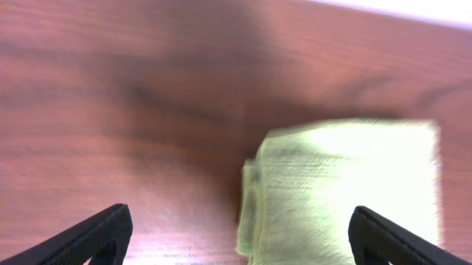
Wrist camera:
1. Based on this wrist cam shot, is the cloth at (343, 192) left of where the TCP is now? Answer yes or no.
No.
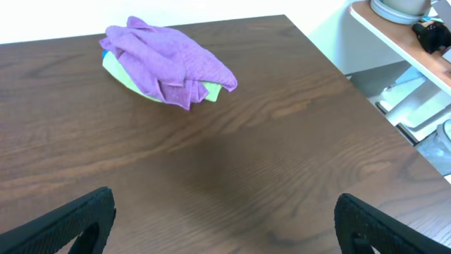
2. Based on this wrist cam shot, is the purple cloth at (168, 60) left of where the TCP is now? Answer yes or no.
Yes.
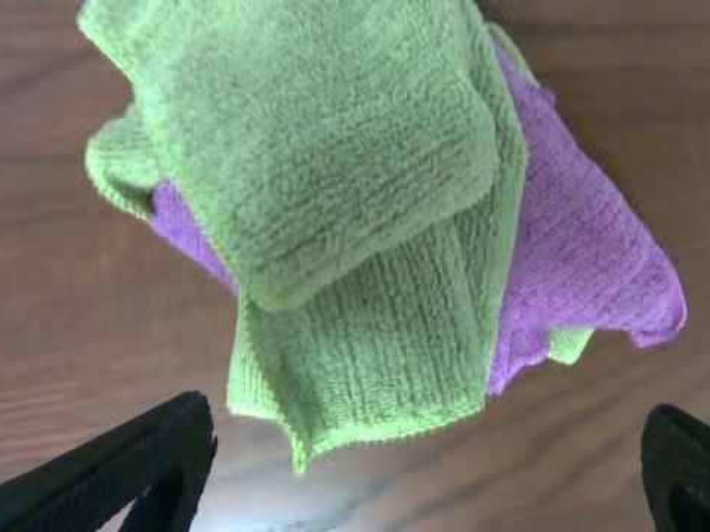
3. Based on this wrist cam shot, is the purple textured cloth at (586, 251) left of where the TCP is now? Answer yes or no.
No.
